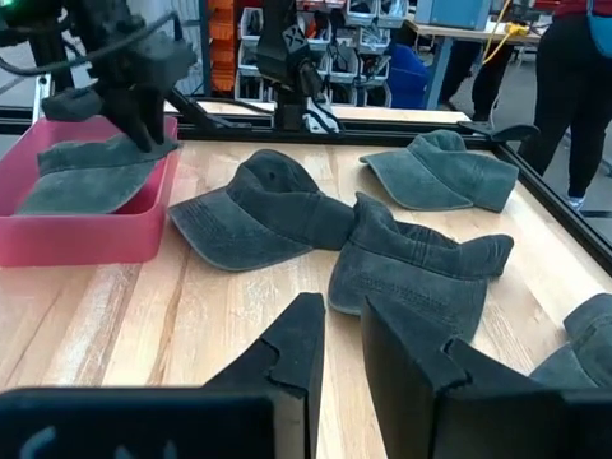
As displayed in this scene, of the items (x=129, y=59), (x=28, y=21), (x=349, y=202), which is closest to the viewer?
(x=28, y=21)

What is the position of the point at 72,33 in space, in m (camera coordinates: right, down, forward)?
(-0.231, -0.193, 0.401)

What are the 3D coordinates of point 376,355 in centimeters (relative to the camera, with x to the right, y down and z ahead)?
(1.5, 2.7, 8.9)

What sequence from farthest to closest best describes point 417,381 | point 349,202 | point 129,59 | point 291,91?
point 291,91, point 349,202, point 129,59, point 417,381

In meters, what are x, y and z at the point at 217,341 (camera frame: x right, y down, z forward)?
(-0.079, 0.100, 0.367)

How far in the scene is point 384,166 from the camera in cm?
59.1

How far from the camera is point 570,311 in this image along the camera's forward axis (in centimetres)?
43.0

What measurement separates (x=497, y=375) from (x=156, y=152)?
49.5 centimetres

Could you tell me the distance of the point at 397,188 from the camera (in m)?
0.571

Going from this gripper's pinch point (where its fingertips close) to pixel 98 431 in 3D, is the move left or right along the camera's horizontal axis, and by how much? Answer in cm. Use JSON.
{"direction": "left", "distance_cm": 2.7}

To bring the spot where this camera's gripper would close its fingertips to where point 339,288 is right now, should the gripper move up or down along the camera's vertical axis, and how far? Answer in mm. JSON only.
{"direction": "down", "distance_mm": 40}

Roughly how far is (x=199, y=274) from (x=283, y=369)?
38.8cm

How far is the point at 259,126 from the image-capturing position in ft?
2.344

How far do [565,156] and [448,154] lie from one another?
2.739m

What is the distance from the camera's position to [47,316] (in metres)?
0.374

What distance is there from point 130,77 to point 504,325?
1.475ft

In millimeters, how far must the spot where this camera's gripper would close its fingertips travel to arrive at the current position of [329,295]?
307

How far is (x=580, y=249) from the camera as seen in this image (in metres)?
0.521

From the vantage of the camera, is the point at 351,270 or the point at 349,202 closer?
the point at 351,270

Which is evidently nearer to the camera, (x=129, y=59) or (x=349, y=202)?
(x=129, y=59)

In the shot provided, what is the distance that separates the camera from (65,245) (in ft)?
1.355

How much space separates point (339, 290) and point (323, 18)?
6.509 ft

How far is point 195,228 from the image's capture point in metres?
0.445

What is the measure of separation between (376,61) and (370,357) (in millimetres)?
2337

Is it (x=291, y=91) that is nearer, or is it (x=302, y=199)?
(x=302, y=199)

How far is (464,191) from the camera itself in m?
0.573

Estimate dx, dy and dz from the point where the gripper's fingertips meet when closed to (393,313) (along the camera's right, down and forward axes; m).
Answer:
(0.009, -0.001, -0.021)
